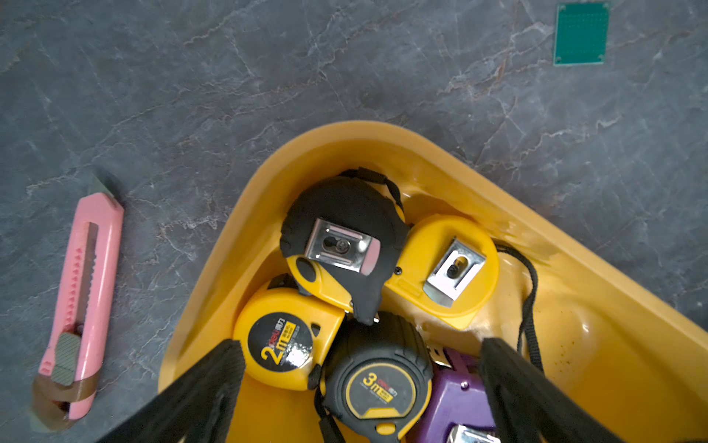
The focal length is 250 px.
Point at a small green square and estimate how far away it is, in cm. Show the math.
Pixel: (583, 19)
Edges: (556, 32), (606, 35)
Apparent size = √((606 - 556)² + (35 - 32)²) = 50 px
Actual size ≈ 2.9 cm
Distance = focal length · actual size / apparent size = 250 · 2.9 / 50 = 14.5 cm
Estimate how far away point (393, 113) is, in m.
0.14
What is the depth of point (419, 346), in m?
0.14
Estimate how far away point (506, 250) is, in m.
0.15
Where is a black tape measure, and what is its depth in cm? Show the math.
Pixel: (374, 386)
Edges: (332, 346), (427, 404)
Apparent size = √((427 - 332)² + (404 - 346)²) = 111 px
Actual size ≈ 6.0 cm
Distance = focal length · actual size / apparent size = 250 · 6.0 / 111 = 13.5 cm
